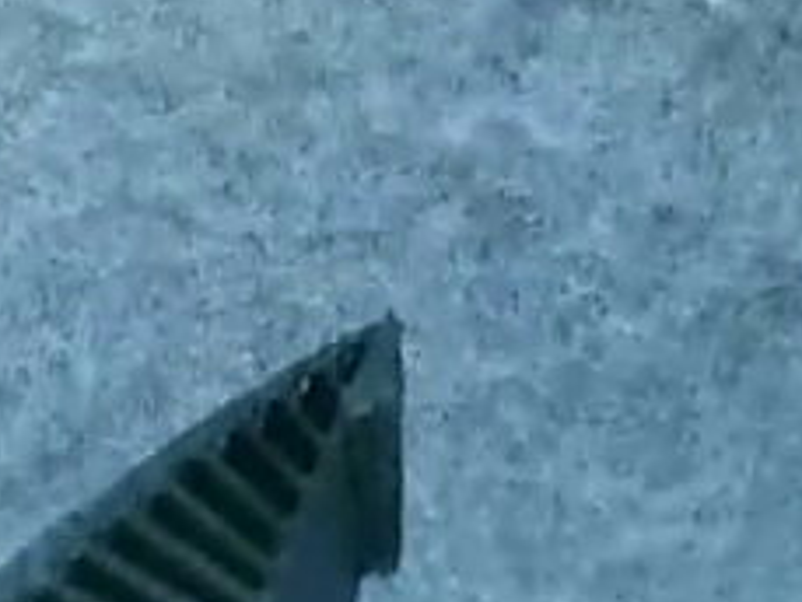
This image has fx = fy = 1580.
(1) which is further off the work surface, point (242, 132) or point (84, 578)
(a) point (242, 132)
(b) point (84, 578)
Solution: (b)
